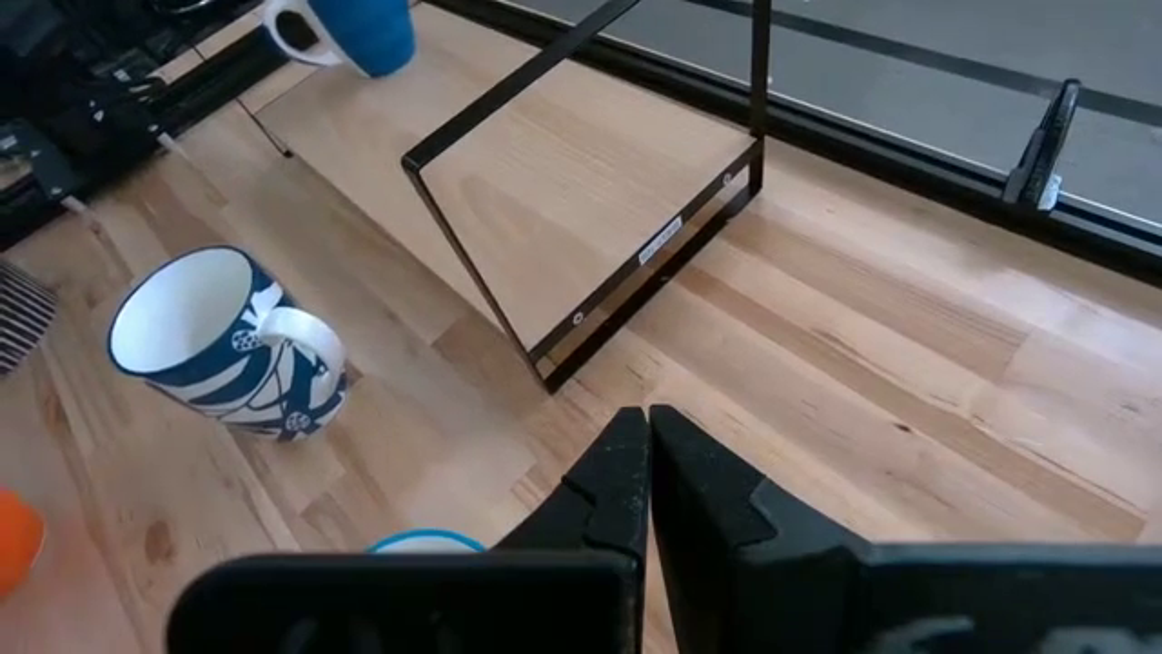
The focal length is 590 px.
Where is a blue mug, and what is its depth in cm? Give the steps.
Position in the image: (256, 364)
Edge pixels: (201, 411), (272, 276)
Apparent size = √((272 − 201)² + (411 − 276)²) = 153 px
Physical size ≈ 8.1 cm
Distance = focal length × physical size ÷ apparent size = 590 × 8.1 ÷ 153 = 31.2 cm
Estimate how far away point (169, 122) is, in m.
0.624
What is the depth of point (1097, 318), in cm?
30.4
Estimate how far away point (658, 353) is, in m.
0.351
